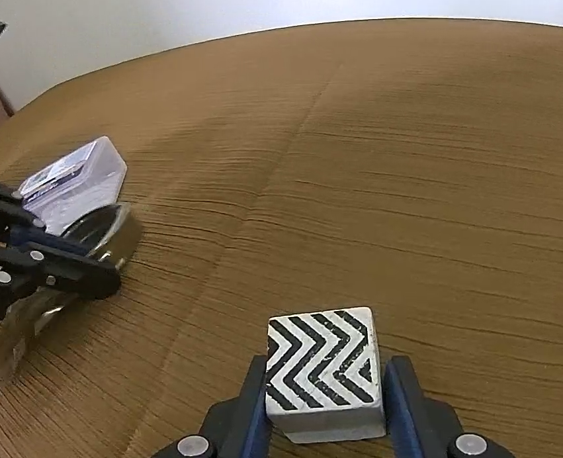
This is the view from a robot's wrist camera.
Order the chevron block at (323, 368) and the surface at (259, 110) by distance to the camera: which is closest?
The closer one is the chevron block at (323, 368).
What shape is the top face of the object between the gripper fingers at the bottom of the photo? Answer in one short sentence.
Its top face is roughly square.
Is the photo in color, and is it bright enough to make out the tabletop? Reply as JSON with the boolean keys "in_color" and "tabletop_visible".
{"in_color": true, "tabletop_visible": true}
If you measured straight from the chevron block at (323, 368) to the surface at (189, 34) with a ruler, what would you get, in m?
Around 0.58 meters.
From this vantage point, how far off is the surface at (358, 319), in m?
Roughly 0.11 meters.
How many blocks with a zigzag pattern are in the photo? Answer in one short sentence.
There is one block with a zigzag pattern.
